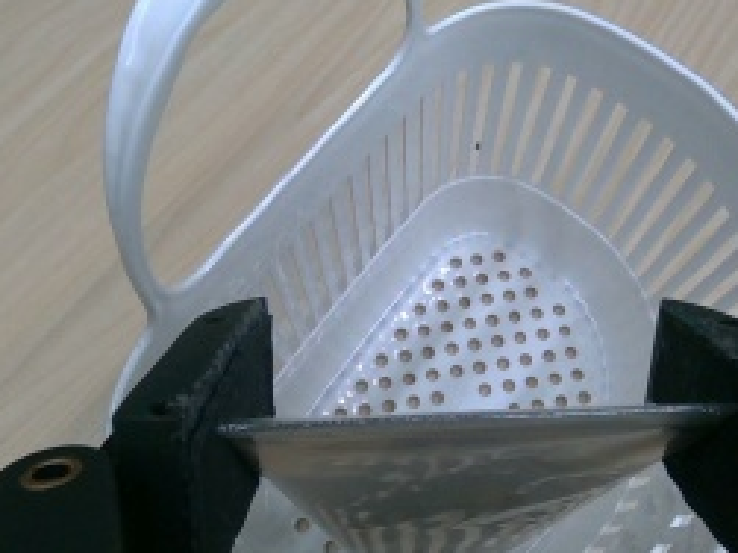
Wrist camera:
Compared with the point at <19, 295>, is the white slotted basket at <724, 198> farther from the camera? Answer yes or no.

no

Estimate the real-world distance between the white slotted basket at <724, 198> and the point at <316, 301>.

0.114 m

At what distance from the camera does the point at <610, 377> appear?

0.221 m

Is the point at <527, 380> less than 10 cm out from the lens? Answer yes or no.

no

